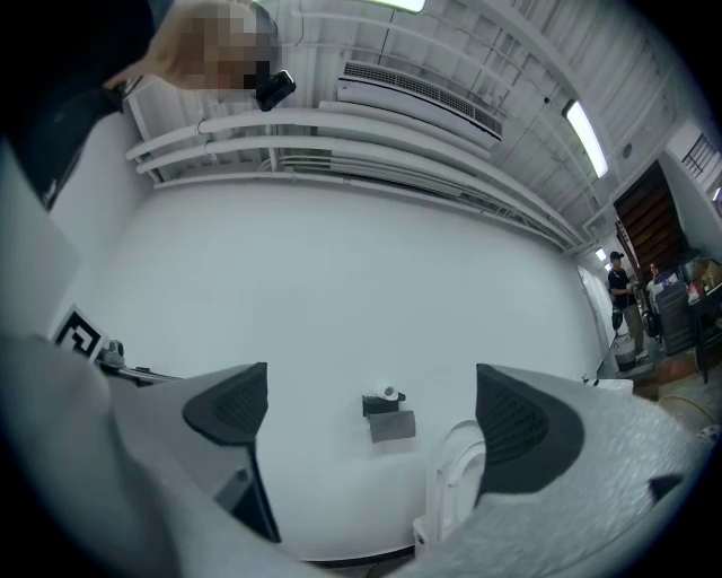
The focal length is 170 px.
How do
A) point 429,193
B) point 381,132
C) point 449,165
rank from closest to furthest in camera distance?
1. point 381,132
2. point 449,165
3. point 429,193

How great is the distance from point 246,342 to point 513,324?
5.796ft

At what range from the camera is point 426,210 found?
1.40 meters

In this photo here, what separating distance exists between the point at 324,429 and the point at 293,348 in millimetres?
388

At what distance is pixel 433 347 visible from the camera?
86.1cm

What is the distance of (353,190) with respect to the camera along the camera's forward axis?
1.33m

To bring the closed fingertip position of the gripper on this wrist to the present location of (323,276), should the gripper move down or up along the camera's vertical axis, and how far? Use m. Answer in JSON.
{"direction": "up", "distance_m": 0.101}

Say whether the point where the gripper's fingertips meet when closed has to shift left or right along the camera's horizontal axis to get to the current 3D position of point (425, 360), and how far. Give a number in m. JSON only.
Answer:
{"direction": "right", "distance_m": 0.341}

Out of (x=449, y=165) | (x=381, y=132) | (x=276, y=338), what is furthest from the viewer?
(x=449, y=165)

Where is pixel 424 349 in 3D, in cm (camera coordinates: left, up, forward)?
(-33.4, -34.6, 84.6)

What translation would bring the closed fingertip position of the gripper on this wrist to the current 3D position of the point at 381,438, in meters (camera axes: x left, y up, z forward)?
(-0.084, -0.556, 0.428)

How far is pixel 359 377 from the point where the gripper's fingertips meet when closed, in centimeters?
72.5

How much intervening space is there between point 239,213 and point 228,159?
36.34 inches

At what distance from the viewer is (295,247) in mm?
974

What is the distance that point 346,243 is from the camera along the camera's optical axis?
41.71 inches

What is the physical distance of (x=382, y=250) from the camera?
1090 millimetres

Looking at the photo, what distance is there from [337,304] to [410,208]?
1.05m

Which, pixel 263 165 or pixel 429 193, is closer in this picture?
pixel 263 165

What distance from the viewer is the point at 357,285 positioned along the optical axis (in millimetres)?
941

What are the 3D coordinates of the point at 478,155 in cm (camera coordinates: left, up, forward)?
(-95.8, 106.5, 103.1)

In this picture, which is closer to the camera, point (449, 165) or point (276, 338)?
point (276, 338)

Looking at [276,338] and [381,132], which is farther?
[381,132]

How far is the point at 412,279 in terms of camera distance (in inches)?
40.60

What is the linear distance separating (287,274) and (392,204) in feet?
3.29

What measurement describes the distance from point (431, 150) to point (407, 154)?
0.21 metres

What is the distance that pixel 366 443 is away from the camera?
59.0 centimetres

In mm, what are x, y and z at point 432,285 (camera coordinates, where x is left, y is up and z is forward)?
(-452, -2, 1044)
